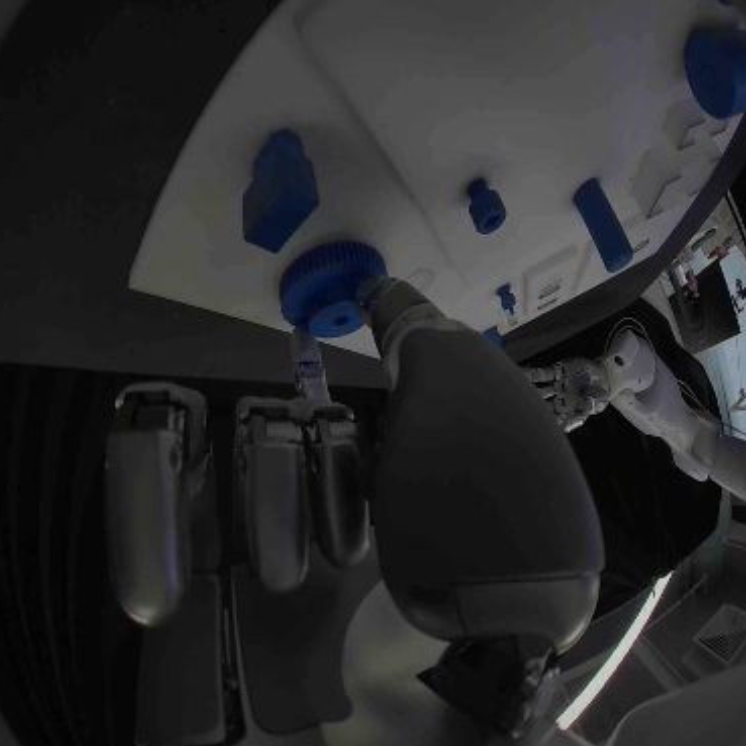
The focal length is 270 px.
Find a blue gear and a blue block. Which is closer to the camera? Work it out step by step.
Blue gear: at (320, 286), depth ≈ 12.2 cm
Blue block: at (280, 199), depth ≈ 6.3 cm
Compare the depths: 6.3 < 12.2
Closer: blue block
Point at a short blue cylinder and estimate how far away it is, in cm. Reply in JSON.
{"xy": [589, 199], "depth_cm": 9.8}
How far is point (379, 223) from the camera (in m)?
0.119
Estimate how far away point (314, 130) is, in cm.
7.3
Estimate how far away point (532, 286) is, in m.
0.216
